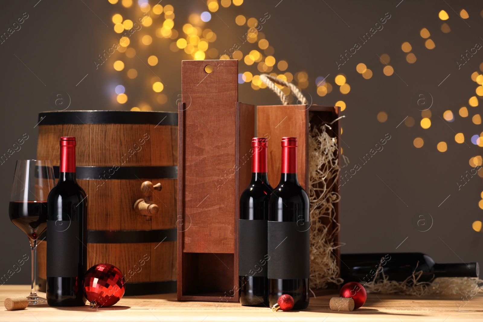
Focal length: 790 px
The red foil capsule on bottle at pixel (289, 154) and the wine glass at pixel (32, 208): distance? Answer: ~47 centimeters.
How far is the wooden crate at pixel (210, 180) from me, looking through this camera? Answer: ~147 centimeters.
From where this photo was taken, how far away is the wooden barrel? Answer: ~152 centimeters.
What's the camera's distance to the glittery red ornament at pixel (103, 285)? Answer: ~138 centimeters.
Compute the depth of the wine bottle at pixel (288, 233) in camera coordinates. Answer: ~136 centimeters.
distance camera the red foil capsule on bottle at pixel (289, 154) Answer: ~137 centimeters.
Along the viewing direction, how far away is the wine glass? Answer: ~142 centimeters.
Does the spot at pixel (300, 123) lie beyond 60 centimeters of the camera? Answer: Yes.
